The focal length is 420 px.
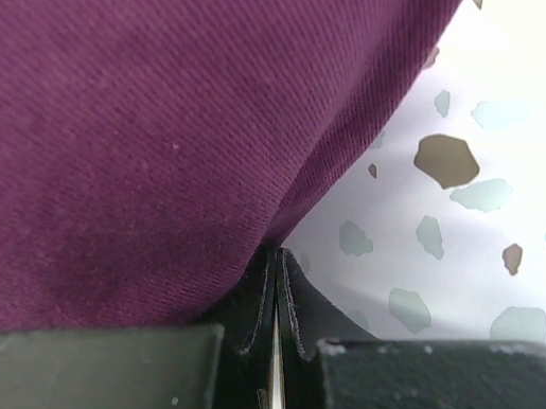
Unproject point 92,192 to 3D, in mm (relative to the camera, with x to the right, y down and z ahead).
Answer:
(-34, -2, 80)

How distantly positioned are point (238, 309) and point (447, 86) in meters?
0.099

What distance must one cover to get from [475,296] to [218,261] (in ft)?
0.253

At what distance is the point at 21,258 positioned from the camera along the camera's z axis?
0.085 metres

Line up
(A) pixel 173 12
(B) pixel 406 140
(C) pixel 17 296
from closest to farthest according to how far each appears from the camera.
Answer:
(A) pixel 173 12, (C) pixel 17 296, (B) pixel 406 140

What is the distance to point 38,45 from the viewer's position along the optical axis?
0.065 metres

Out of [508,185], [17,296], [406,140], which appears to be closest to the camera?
[17,296]

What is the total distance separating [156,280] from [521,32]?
12.4 cm

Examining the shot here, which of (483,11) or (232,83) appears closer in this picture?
(232,83)

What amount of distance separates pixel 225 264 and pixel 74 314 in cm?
3.7

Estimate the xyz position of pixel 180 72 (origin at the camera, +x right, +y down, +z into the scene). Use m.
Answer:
(-0.016, -0.023, 0.073)

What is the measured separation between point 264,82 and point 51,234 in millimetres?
52

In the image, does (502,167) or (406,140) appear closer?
(502,167)

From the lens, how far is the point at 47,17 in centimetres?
6.3

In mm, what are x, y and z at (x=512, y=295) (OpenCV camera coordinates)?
(68, 26, 116)

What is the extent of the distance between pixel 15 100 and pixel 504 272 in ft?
0.409

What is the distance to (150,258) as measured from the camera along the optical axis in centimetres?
9.5

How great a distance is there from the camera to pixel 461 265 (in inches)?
4.94

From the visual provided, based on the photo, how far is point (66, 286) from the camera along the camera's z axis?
92 mm

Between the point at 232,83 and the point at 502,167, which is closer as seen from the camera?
the point at 232,83

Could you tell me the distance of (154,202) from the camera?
0.283 feet

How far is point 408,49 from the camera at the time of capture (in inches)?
4.00

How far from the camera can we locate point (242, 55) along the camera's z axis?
0.075m
